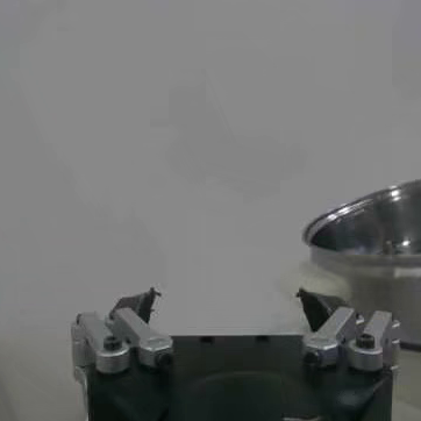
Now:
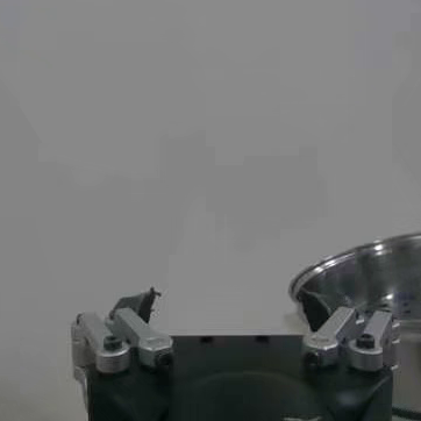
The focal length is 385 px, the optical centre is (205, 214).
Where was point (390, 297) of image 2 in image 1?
[405, 243]
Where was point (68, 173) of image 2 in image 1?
[65, 129]
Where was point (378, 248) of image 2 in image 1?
[394, 194]
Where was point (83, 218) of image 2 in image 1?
[83, 175]
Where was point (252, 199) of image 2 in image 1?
[260, 150]
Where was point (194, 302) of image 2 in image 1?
[203, 259]
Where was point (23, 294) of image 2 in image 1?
[27, 257]
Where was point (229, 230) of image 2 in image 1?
[236, 184]
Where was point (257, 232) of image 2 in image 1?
[265, 184]
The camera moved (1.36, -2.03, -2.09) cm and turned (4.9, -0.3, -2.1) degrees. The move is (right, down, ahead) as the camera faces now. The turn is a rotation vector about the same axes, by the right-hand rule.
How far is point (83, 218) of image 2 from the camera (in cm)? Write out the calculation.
Same point in image 1: (83, 175)
Lens distortion: small
Corrected for the turn = (83, 175) rotated by (-4.9, 0.3, 2.1) degrees = (87, 204)
Parallax in y = 204 - 218 = -14 px
Pixels from centre = 204 - 214 = -10 px
Depth = (focal length · move down - pixels from centre · move ahead) / parallax = (385 · (-2.03) - (-10) · (-2.09)) / (-14) = (-781.55 - 20.9) / (-14) = -802.45 / (-14) = 57.3 cm
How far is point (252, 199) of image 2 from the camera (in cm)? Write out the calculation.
Same point in image 1: (260, 150)
Lens distortion: small
Corrected for the turn = (260, 150) rotated by (-4.9, 0.3, 2.1) degrees = (263, 185)
Parallax in y = 185 - 199 = -14 px
Pixels from centre = 185 - 214 = -29 px
Depth = (focal length · move down - pixels from centre · move ahead) / parallax = (385 · (-2.03) - (-29) · (-2.09)) / (-14) = (-781.55 - 60.61) / (-14) = -842.16 / (-14) = 60.2 cm
